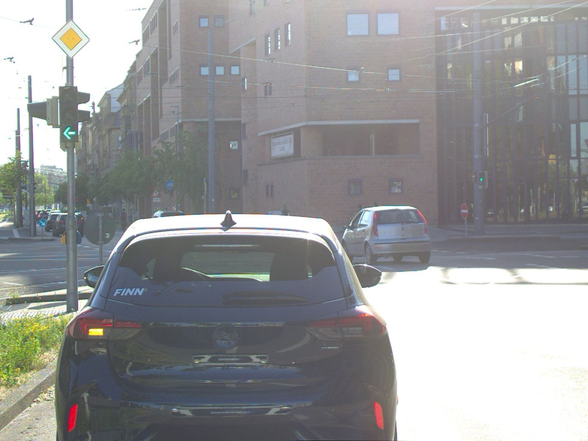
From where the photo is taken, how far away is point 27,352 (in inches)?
434

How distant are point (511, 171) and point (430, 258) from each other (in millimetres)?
42942

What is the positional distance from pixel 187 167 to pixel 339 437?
73676mm

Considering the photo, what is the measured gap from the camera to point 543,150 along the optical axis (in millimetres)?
79106

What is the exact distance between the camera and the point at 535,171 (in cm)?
7236

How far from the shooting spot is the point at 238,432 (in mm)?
5764

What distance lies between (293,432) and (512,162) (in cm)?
7132

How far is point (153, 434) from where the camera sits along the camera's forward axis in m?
5.71

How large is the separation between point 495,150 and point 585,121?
26.8 feet

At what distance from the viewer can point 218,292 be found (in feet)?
26.5

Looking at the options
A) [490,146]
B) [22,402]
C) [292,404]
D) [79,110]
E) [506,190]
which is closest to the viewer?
[292,404]

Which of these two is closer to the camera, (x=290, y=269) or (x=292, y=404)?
(x=292, y=404)

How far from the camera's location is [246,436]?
18.9ft

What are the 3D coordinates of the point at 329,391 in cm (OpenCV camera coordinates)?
(16, 78, 575)

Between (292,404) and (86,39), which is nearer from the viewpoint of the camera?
(292,404)

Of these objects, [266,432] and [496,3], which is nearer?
[266,432]

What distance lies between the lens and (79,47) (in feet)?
59.4

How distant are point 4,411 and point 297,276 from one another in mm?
3411

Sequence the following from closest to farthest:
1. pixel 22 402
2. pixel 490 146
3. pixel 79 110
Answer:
pixel 22 402, pixel 79 110, pixel 490 146

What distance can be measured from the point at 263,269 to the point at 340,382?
27.1 inches

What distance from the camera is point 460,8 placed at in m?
74.3

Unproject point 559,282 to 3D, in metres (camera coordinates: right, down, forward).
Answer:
(5.15, 1.20, 24.40)

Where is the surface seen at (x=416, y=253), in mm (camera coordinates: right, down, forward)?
(3048, 821, 31354)
